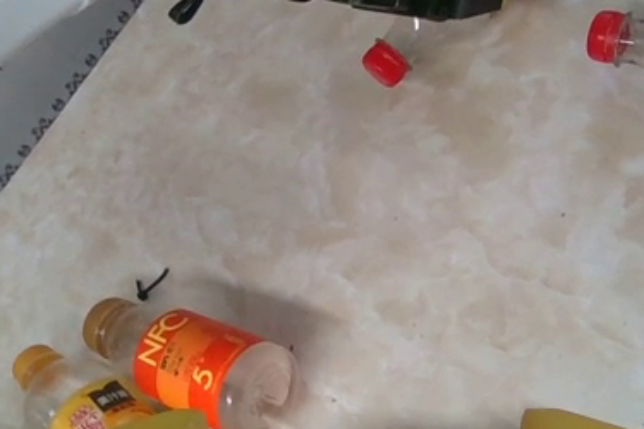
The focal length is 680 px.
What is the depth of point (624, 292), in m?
0.365
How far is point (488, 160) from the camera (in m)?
0.434
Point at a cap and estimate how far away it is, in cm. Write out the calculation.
Location: (383, 60)
Opposite edges: (370, 48), (402, 80)
Apparent size = sqrt((402 - 370)^2 + (80 - 48)^2) = 45 px
Physical size: about 3.0 cm
Distance = focal length * physical size / apparent size = 680 * 3.0 / 45 = 45.3 cm
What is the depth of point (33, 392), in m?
0.432
